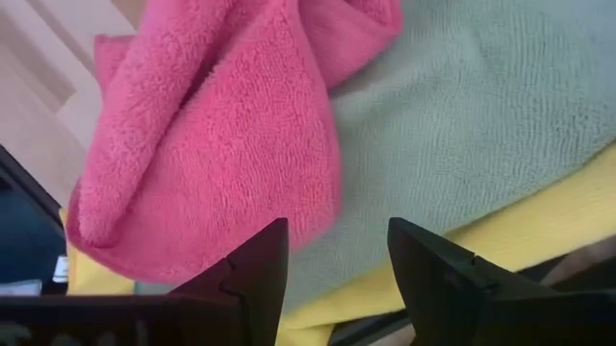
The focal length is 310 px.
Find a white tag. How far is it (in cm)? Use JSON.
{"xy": [61, 273], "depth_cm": 23.3}
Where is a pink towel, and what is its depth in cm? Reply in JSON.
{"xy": [213, 160], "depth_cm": 15.1}
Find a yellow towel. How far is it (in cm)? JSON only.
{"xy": [561, 220], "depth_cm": 12.9}
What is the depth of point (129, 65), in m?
0.146
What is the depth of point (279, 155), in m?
0.142
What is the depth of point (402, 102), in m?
0.137
